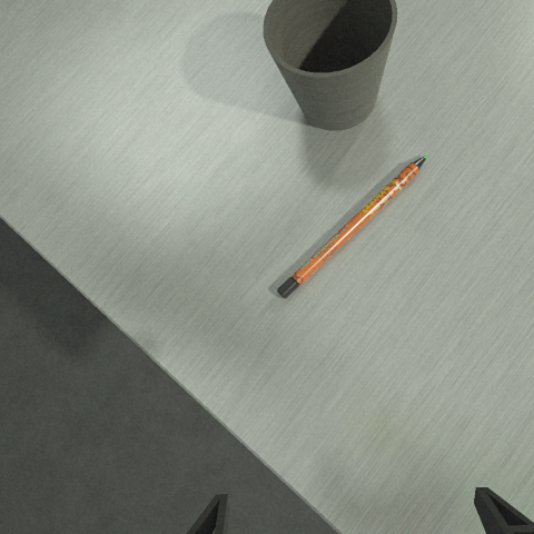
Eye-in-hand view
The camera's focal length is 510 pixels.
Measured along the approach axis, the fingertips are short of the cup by 294 mm.
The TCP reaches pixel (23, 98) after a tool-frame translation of 241 mm left, 107 mm up and 357 mm forward.
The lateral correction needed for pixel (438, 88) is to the right.
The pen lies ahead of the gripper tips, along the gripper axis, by 217 mm.
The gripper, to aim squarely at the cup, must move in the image up.
